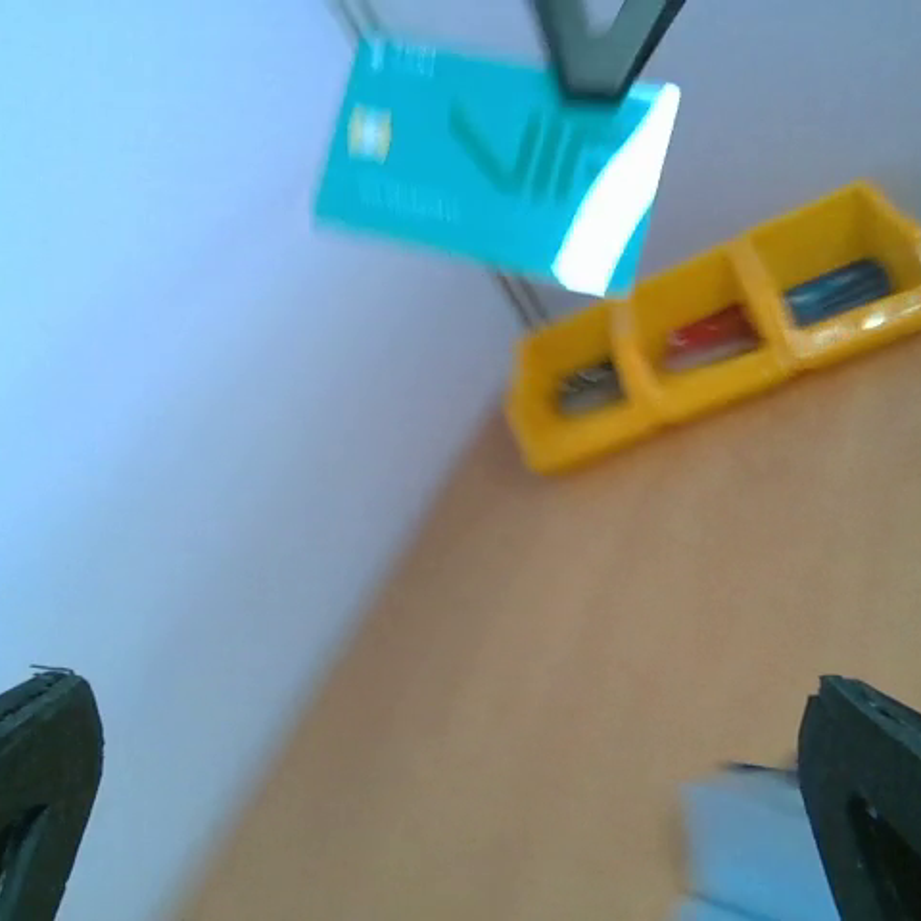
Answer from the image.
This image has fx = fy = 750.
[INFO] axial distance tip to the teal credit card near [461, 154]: 13.0 centimetres
